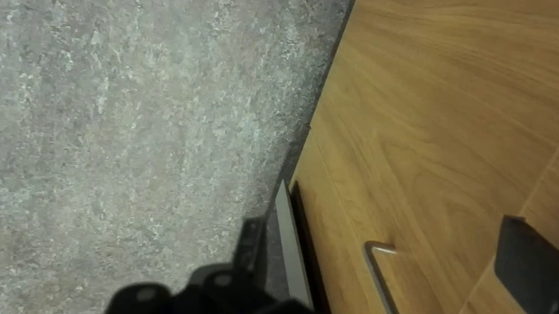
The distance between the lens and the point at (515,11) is 287 mm.
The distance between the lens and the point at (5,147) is 887 mm.
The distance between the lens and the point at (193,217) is 971 mm.
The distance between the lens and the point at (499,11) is 307 mm.
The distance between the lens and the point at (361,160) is 494 mm.
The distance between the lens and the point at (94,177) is 922 mm.
